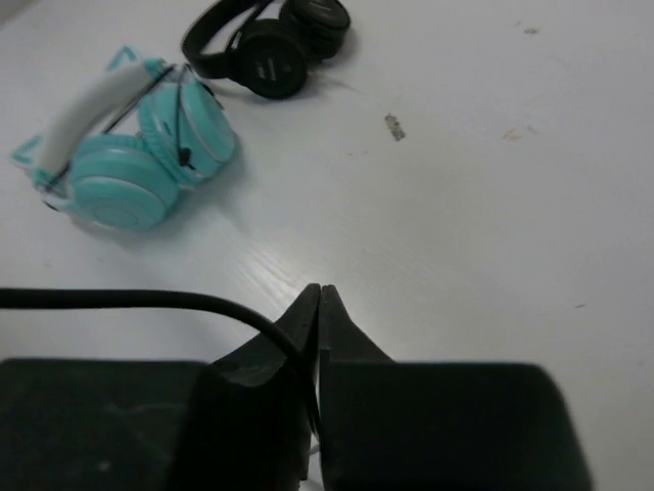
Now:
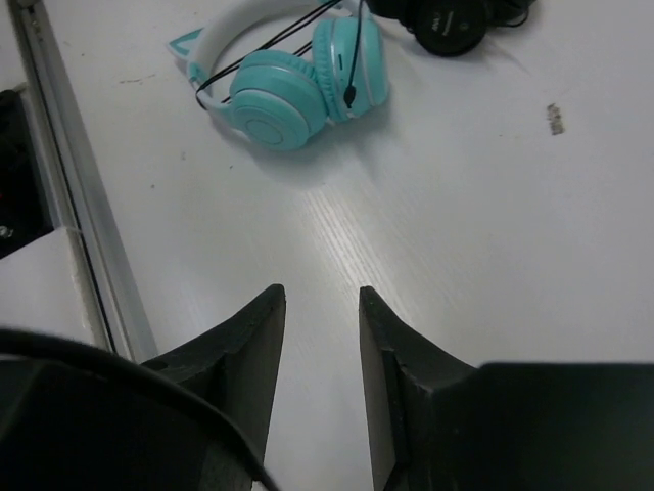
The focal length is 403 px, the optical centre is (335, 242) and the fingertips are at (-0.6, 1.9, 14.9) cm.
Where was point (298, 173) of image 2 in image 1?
[168, 247]
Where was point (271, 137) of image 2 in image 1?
[125, 219]
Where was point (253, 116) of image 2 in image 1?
[97, 203]
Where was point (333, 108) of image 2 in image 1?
[178, 174]
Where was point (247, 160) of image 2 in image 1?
[116, 248]
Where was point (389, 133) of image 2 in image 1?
[247, 182]
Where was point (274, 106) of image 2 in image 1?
[114, 188]
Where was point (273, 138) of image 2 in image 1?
[127, 220]
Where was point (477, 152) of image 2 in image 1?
[333, 176]
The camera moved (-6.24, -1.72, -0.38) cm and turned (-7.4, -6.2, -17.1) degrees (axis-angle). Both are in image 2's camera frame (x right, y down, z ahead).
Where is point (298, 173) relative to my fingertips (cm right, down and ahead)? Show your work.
Match in image 1: (168, 247)
Lens distortion: small
Without the rotation = (168, 247) rotated by (7.4, 6.2, 17.1) degrees = (228, 154)
Parallax in x = 228 − 298 = -70 px
Pixels from centre = 228 − 335 = -107 px
Depth = (focal length × move right − pixels from centre × move ahead) ÷ parallax = (403 × (-6.24) − (-107) × (-0.38)) ÷ (-70) = (-2514.72 − 40.66) ÷ (-70) = -2555.38 ÷ (-70) = 36.5 cm
Right of the camera = (x − centre x) × depth ÷ focal length = (298 − 335) × 36.5 ÷ 403 = -3.4 cm
Down from the camera = (y − centre y) × depth ÷ focal length = (173 − 242) × 36.5 ÷ 403 = -6.2 cm
Offset = (right, down, depth) − fingertips = (-3.4, -6.2, 36.5) − (-0.6, 1.9, 14.9) = (-2.8, -8.1, 21.6) cm
If I closed now, would that point be between the fingertips? no
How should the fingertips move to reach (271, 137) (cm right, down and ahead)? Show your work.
Match in image 1: (125, 219)
Lens distortion: small
Without the rotation = (125, 219) rotated by (7.4, 6.2, 17.1) degrees = (196, 116)
Parallax in x = 196 − 271 = -75 px
Pixels from centre = 196 − 335 = -139 px
Depth = (focal length × move right − pixels from centre × move ahead) ÷ parallax = (403 × (-6.24) − (-139) × (-0.38)) ÷ (-75) = (-2514.72 − 52.82) ÷ (-75) = -2567.54 ÷ (-75) = 34.2 cm
Right of the camera = (x − centre x) × depth ÷ focal length = (271 − 335) × 34.2 ÷ 403 = -5.4 cm
Down from the camera = (y − centre y) × depth ÷ focal length = (137 − 242) × 34.2 ÷ 403 = -8.9 cm
Offset = (right, down, depth) − fingertips = (-5.4, -8.9, 34.2) − (-0.6, 1.9, 14.9) = (-4.8, -10.8, 19.3) cm
If I closed now, would that point be between the fingertips? no
